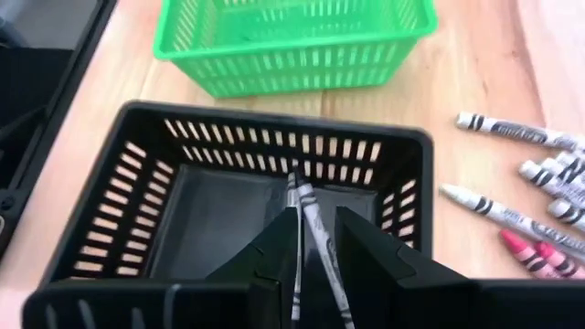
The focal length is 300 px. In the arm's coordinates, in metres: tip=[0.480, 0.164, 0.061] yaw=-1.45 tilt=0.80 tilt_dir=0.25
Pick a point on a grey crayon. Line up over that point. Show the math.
Grey crayon: pixel (319, 235)
Spot straight below the gripper: (324, 240)
Offset right in the image ≈ -0.002 m
Offset up in the image ≈ 0.002 m
Image right, in the arm's axes = (cos(yaw), sin(yaw)) = (cos(-1.45), sin(-1.45)) = (0.121, -0.993)
Image up, in the arm's axes = (-sin(yaw), cos(yaw)) = (0.993, 0.121)
Move = offset right × image right + offset up × image up = -0.002 × (0.121, -0.993) + 0.002 × (0.993, 0.121) = (0.002, 0.002) m
New position = tip + move = (0.480, 0.164) + (0.002, 0.002) = (0.482, 0.166) m
Length of the move = √(0.002² + 0.002²) = 0.003 m
Already lined up (within 0.02 m)? 0.003 < 0.02, so yes
